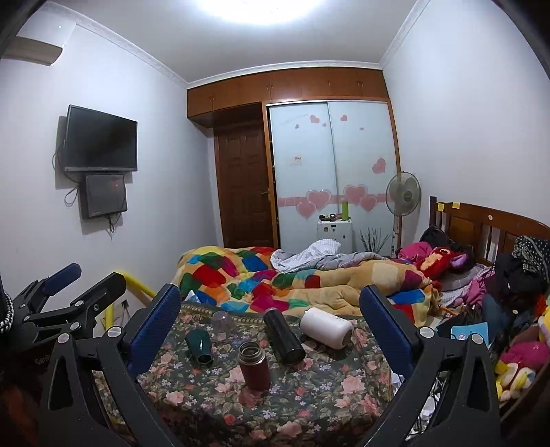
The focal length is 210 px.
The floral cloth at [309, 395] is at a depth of 34.9 centimetres.
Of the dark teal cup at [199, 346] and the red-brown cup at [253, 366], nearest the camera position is the red-brown cup.
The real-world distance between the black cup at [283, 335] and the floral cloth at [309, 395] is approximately 17.7 centimetres.
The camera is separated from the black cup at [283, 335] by 49.5 centimetres.
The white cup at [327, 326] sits 48.6 centimetres from the camera.
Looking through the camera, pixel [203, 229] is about 285.7 centimetres away.
